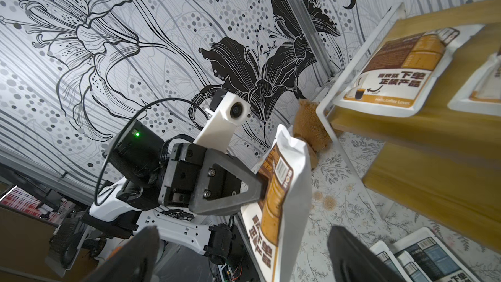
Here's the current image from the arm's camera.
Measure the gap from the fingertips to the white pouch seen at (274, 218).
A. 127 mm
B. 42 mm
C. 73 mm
B.
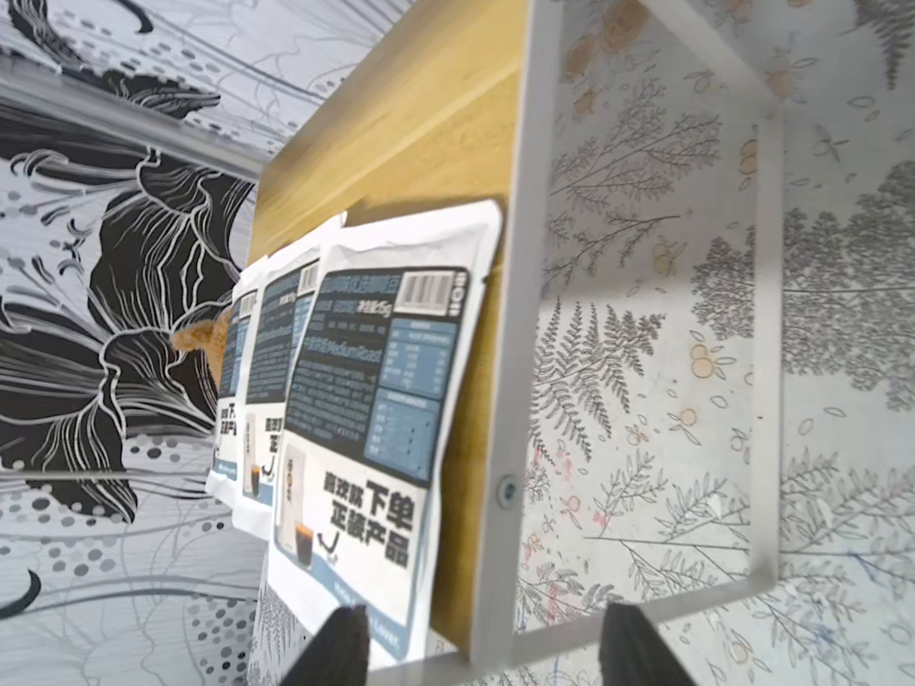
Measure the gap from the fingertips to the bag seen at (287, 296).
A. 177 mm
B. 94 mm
A.
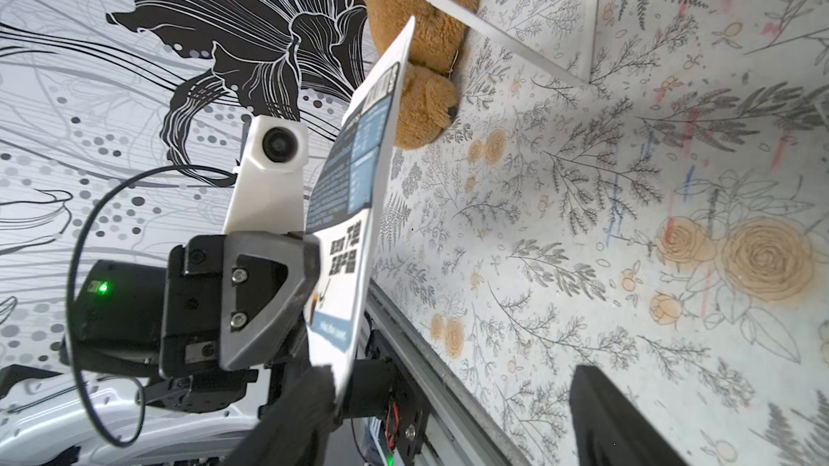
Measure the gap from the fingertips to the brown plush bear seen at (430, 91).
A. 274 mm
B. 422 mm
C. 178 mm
B.
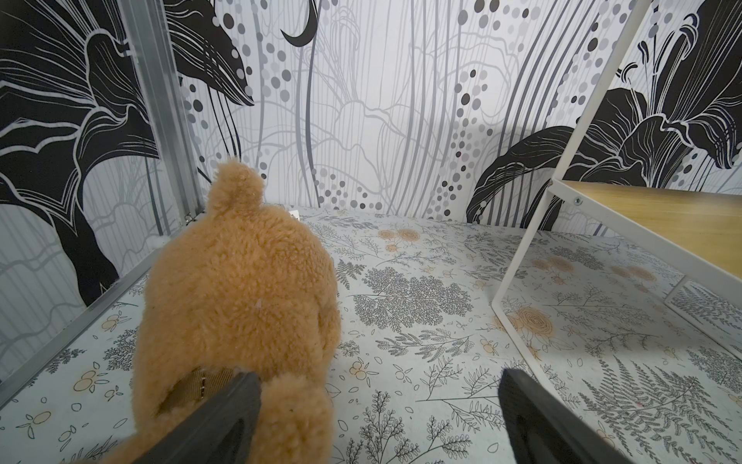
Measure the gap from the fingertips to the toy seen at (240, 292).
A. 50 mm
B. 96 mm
B.
